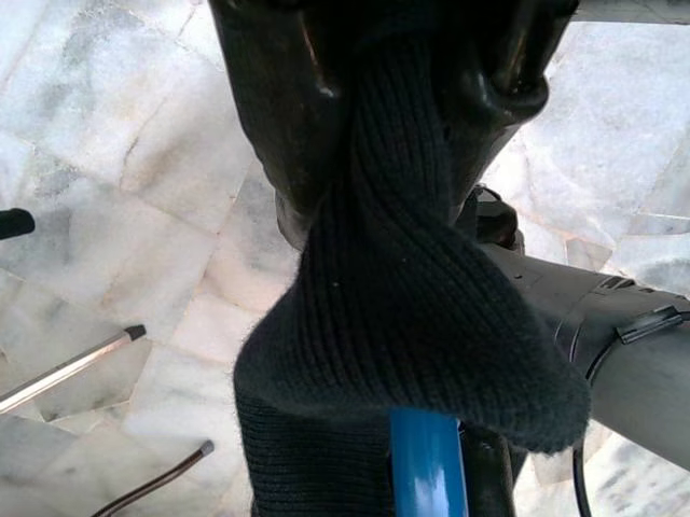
Measured from the camera, is point column 212, row 115 farther than point column 168, row 321?
Options: Yes | No
No
Camera-to-point column 647, row 57 range?
Options: 0.75 metres | 1.14 metres
0.75 metres
What's the distance from my viewpoint to point column 171, row 229?
Options: 0.81 metres | 0.49 metres
0.81 metres
Is the separation between point column 191, row 197 and the camera under 1.3 metres?
Options: Yes | No
Yes
which one is more distant point column 167, row 470 or point column 206, row 97
Options: point column 167, row 470 | point column 206, row 97
point column 167, row 470
